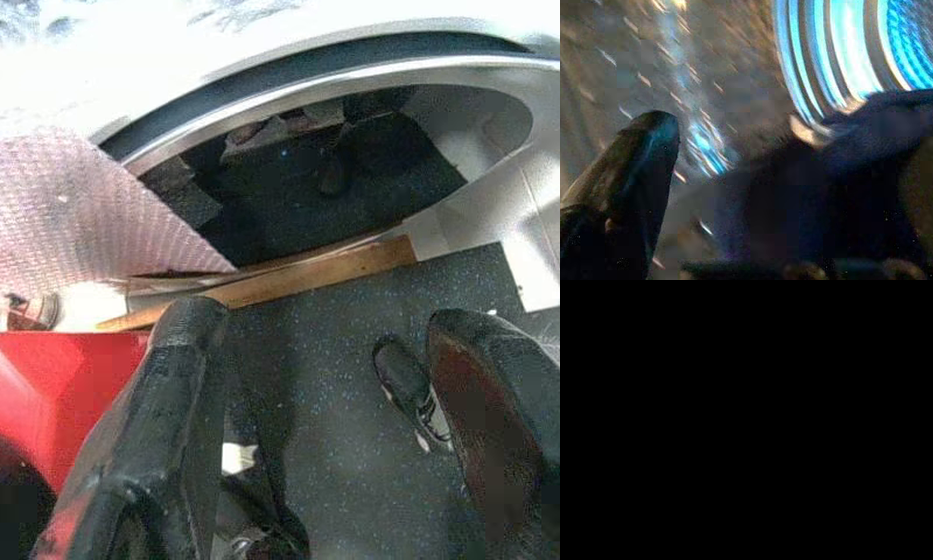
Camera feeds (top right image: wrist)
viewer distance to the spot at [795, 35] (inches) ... 16.9
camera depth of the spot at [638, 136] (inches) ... 3.0
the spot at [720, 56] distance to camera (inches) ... 15.9
